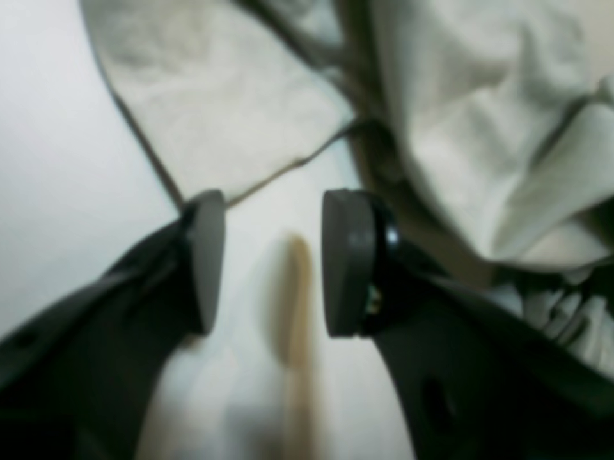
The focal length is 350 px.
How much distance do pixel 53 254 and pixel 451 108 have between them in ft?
0.548

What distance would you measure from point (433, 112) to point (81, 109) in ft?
0.447

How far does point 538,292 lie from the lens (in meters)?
0.211

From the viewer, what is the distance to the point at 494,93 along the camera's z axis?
0.186 meters

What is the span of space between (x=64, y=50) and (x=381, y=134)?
0.119 metres

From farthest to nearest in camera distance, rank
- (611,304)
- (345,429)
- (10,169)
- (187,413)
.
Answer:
(611,304) > (345,429) > (187,413) > (10,169)

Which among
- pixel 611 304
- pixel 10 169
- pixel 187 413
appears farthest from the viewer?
pixel 611 304

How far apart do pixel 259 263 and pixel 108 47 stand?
0.081 m

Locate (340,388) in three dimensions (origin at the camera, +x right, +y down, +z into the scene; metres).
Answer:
(0.013, 0.063, 0.138)

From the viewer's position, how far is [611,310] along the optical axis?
0.229 meters

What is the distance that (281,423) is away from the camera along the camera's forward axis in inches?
4.85

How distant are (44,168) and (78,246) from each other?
22 millimetres

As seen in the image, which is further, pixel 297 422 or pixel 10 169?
pixel 297 422

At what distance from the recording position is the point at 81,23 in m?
0.091

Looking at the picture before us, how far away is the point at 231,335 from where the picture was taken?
11.4cm

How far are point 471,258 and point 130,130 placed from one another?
168 millimetres

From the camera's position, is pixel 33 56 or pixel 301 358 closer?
pixel 33 56

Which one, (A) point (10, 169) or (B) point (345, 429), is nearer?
(A) point (10, 169)

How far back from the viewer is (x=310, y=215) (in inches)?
5.31

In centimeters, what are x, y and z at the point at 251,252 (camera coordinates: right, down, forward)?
(-2.0, 0.8, 12.0)

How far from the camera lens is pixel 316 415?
0.131m

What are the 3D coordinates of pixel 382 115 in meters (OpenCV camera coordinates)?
(0.032, -0.049, 0.152)

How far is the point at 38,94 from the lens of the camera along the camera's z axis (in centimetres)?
8.4
